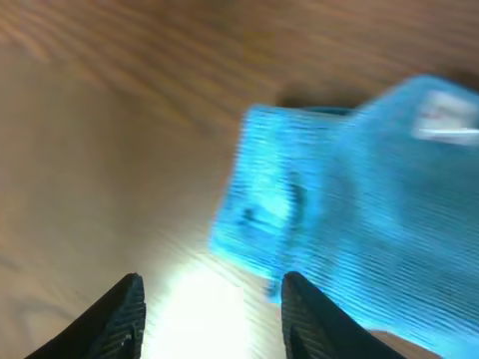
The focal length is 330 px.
(1) Suppose the small white tag at (445,123) were carried across to the other side of the gripper. Would the gripper then be to the right of it, as the camera sees it? Format: JSON
Solution: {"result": "yes"}
(2) If you kept only the pixel columns with index above width / 2, would the small white tag at (445,123) still be visible? Format: JSON
Solution: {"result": "yes"}
